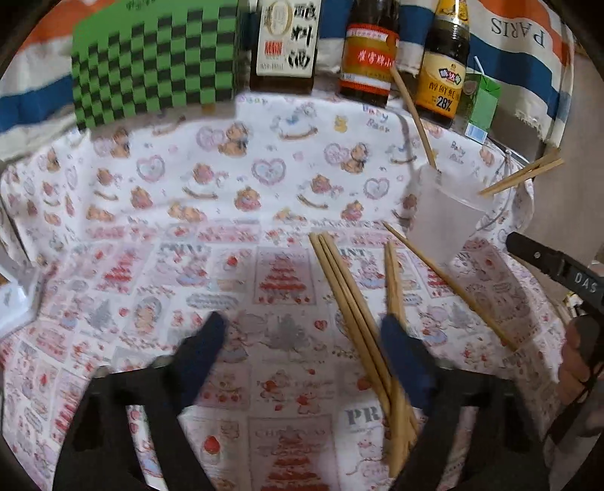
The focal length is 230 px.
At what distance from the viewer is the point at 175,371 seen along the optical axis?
0.209ft

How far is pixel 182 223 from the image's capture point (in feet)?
0.840

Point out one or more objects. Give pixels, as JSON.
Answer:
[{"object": "green checkered box", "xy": [151, 64]}]

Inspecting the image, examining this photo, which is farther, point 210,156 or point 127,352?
point 210,156

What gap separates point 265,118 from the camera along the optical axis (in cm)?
19.5

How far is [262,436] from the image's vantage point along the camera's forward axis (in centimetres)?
11.0

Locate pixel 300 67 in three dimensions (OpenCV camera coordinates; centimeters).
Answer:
(0.0, -19.0, 18.3)

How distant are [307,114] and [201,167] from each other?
0.123 meters

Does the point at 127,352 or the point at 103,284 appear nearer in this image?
the point at 127,352

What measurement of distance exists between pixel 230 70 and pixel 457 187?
0.776 feet

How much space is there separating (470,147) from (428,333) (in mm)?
253

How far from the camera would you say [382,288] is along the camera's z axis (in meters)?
0.215

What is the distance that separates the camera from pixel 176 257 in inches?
8.52

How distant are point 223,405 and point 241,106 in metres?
0.245

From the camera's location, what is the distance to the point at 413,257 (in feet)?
0.839

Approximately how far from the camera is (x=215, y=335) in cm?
8.9

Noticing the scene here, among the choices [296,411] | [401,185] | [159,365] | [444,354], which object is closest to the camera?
[159,365]

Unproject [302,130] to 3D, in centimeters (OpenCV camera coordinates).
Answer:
(0.2, -12.1, 21.0)
